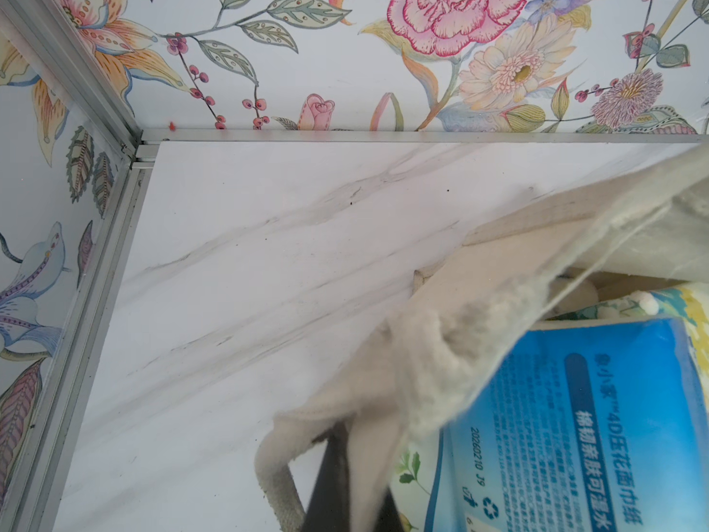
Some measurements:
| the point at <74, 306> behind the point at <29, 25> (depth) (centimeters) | 7.7 |
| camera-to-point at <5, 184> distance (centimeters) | 31.7 |
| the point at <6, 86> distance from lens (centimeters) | 31.3 |
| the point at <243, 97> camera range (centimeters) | 43.7 |
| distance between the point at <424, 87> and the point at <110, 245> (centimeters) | 44.4 |
